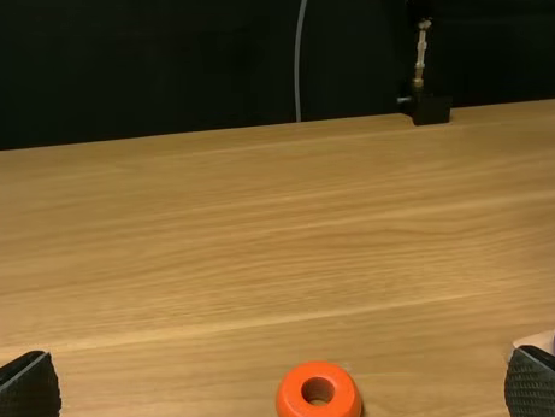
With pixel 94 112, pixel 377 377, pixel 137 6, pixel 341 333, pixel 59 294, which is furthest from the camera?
pixel 94 112

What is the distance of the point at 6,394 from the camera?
68 millimetres

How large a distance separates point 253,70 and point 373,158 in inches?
10.41

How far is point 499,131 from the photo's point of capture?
56.4 cm

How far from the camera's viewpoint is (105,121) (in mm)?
695

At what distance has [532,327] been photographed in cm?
29.4

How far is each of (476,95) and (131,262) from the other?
647mm

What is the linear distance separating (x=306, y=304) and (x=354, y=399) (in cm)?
9.6

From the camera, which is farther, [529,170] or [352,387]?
[529,170]

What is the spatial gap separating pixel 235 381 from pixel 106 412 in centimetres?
7.2

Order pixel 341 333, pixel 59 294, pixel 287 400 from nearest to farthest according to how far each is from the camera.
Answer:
pixel 287 400 < pixel 341 333 < pixel 59 294

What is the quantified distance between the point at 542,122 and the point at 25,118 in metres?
0.705

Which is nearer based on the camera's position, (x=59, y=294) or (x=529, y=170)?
(x=59, y=294)

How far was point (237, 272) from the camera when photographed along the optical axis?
356 millimetres

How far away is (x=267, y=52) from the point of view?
673 millimetres

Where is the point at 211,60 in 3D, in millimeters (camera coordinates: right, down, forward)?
(-95, -211, 670)

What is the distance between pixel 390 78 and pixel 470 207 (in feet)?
1.157

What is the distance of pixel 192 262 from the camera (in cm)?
37.1

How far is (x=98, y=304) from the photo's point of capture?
33.2 centimetres

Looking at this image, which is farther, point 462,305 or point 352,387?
point 462,305

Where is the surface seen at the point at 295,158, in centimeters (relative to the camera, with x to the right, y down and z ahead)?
(2.0, -5.5, 52.4)

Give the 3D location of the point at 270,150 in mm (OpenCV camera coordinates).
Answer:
(-9, -68, 547)

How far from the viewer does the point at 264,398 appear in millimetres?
260
